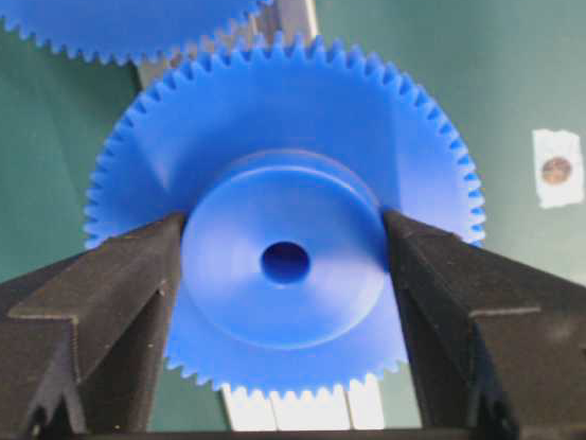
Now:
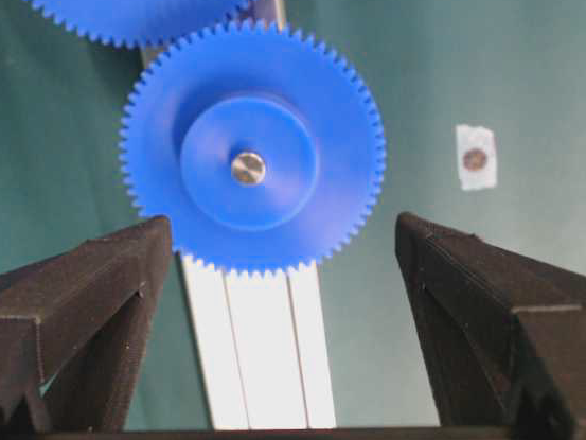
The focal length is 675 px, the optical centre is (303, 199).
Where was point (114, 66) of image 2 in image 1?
[106, 83]
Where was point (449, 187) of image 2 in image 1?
[526, 205]
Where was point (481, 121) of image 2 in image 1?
[564, 124]
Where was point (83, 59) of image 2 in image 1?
[66, 78]
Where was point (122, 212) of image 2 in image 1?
hidden
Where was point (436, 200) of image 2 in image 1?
[508, 222]
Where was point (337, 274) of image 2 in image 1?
hidden
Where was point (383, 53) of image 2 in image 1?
[439, 48]
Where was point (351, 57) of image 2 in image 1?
[399, 55]
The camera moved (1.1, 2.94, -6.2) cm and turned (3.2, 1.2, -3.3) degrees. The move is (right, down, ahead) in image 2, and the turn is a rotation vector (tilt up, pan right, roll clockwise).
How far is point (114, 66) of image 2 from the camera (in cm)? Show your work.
In image 1: (106, 83)
Lens distortion: small
With the camera's turn undone = (106, 83) rotated by (-3.2, -1.2, 3.3) degrees = (98, 109)
Shift in y = 109 - 66 = 43 px
Pixels from centre = 109 - 199 = -90 px
Depth = (focal length · move down - pixels from centre · move ahead) / shift = (675 · 2.94 - (-90) · (-6.2)) / 43 = (1984.5 - 558) / 43 = 1426.5 / 43 = 33.2 cm
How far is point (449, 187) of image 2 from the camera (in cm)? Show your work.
In image 1: (526, 205)
Lens distortion: small
With the camera's turn undone = (526, 205) rotated by (-3.2, -1.2, 3.3) degrees = (509, 255)
Shift in y = 255 - 187 = 68 px
Pixels from centre = 255 - 199 = 56 px
Depth = (focal length · move down - pixels from centre · move ahead) / shift = (675 · 2.94 - 56 · (-6.2)) / 68 = (1984.5 - (-347.2)) / 68 = 2331.7 / 68 = 34.3 cm
